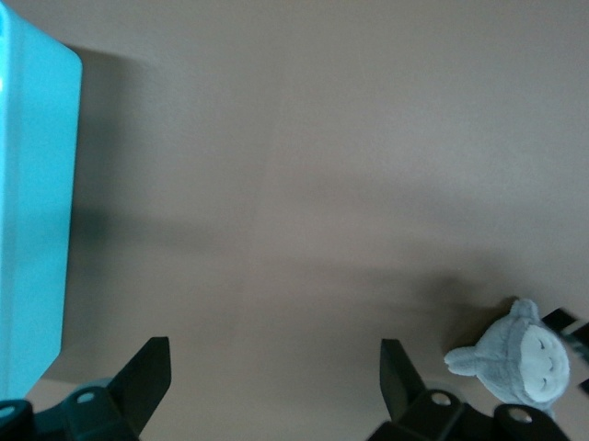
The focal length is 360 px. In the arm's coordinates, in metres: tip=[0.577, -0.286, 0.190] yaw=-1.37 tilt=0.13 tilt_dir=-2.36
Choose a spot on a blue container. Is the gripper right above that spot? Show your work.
Blue container: pixel (40, 69)
Where the gripper would land: (273, 249)
Error right in the image: about -0.158 m
Error up in the image: about 0.155 m
Image right, in the arm's axes = (cos(yaw), sin(yaw)) = (cos(-1.37), sin(-1.37)) = (0.199, -0.980)
Image up, in the arm's axes = (-sin(yaw), cos(yaw)) = (0.980, 0.199)
Move = error right * image right + error up * image up = -0.158 * (0.199, -0.980) + 0.155 * (0.980, 0.199) = (0.120, 0.186) m
Goal = tip + move = (0.577, -0.286) + (0.120, 0.186) = (0.697, -0.100) m
Distance to move = sqrt(0.120^2 + 0.186^2) = 0.221 m
Lined up (within 0.02 m)? 0.221 >= 0.02, so no
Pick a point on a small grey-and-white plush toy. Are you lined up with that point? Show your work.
Small grey-and-white plush toy: pixel (520, 360)
Where the gripper would land: (273, 249)
Error right in the image: about 0.233 m
Error up in the image: about -0.105 m
Image right, in the arm's axes = (cos(yaw), sin(yaw)) = (cos(-1.37), sin(-1.37)) = (0.199, -0.980)
Image up, in the arm's axes = (-sin(yaw), cos(yaw)) = (0.980, 0.199)
Move = error right * image right + error up * image up = 0.233 * (0.199, -0.980) + (-0.105) * (0.980, 0.199) = (-0.057, -0.249) m
Goal = tip + move = (0.577, -0.286) + (-0.057, -0.249) = (0.520, -0.535) m
Distance to move = sqrt((-0.057)^2 + (-0.249)^2) = 0.255 m
Lined up (within 0.02 m)? 0.255 >= 0.02, so no
